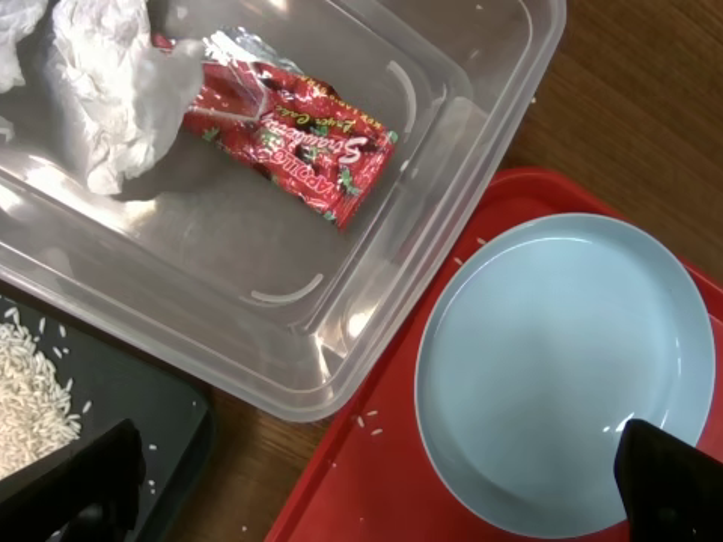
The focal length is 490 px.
The depth at the surface at (460, 228) is 17.2 cm.
The vector from the surface at (347, 204) to the surface at (163, 392) has a length of 13.7 cm.
When the surface at (270, 92) and the surface at (318, 482) are compared by distance to the camera, the closer is the surface at (270, 92).
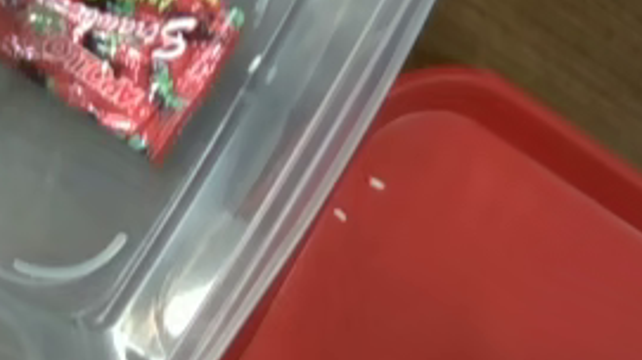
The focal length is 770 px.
The depth at the surface at (91, 323) is 25.2 cm.
The vector from the surface at (612, 240) to the surface at (370, 36) has a length of 17.9 cm.
When the surface at (572, 294) and the surface at (48, 166) are compared by distance to the camera, the closer is the surface at (48, 166).
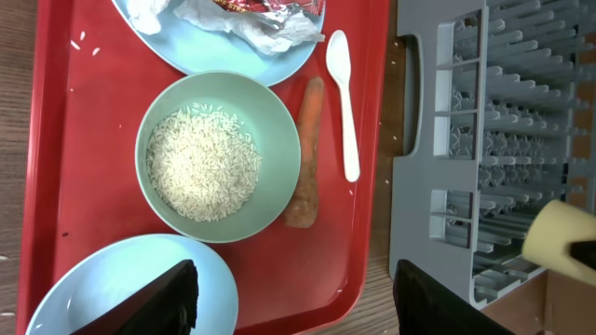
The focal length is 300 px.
The depth at the surface at (314, 95) is 28.7 cm.
The vector from the surface at (498, 205) to the surface at (121, 162) has a length of 57.3 cm.
When the surface at (121, 162) and the surface at (498, 205) are compared by distance to the camera, the closer is the surface at (121, 162).
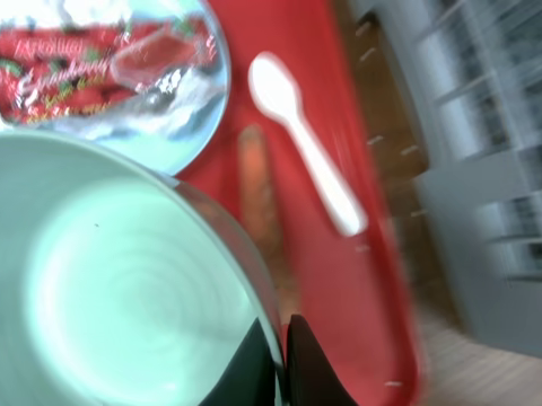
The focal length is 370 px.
The depth at the surface at (518, 157) is 23.2 cm.
The vector from the surface at (518, 157) to the surface at (488, 338) has a length of 16.4 cm.
